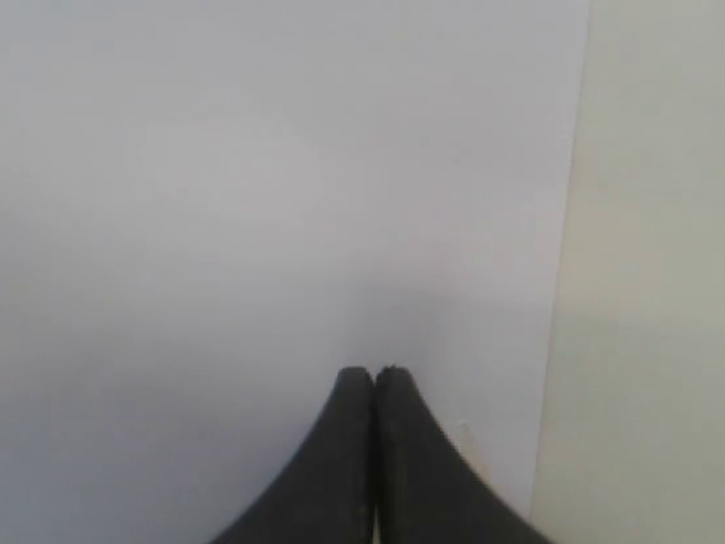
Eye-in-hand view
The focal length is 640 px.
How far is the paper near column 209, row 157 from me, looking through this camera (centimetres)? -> 14.8 cm
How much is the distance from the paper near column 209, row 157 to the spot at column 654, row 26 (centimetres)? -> 11.4 cm
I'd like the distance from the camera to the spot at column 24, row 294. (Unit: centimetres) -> 13.9 cm
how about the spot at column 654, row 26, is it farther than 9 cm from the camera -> yes
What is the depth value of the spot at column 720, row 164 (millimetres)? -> 154 mm
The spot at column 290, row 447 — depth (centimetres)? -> 13.8 cm
